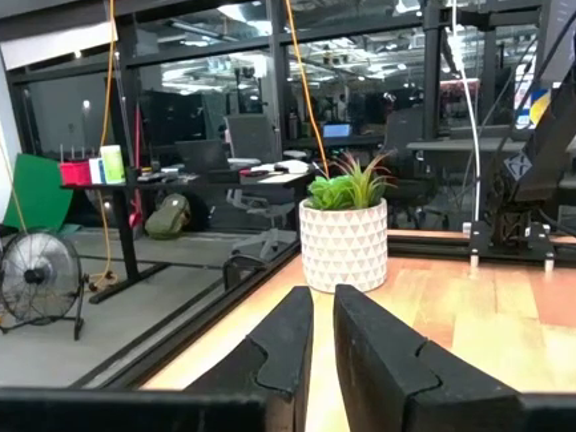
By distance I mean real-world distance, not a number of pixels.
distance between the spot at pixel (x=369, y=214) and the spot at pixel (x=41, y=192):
3.65 m
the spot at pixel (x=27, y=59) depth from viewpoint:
3.62 m
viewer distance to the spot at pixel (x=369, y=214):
0.61 m
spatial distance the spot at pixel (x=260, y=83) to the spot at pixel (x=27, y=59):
1.99 m
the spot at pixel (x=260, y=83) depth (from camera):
3.52 m
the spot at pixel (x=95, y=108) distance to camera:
3.59 m
